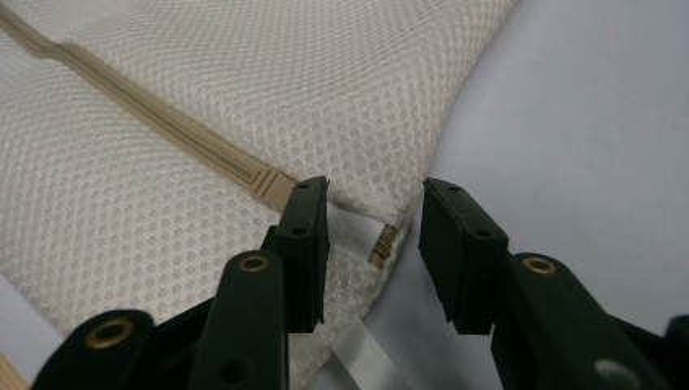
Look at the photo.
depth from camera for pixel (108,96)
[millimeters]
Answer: 155
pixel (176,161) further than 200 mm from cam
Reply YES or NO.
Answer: NO
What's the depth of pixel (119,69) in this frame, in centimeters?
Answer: 15.9
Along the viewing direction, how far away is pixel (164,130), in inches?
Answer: 5.3
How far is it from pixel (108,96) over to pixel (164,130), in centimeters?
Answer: 4.5
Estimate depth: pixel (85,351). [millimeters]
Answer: 51
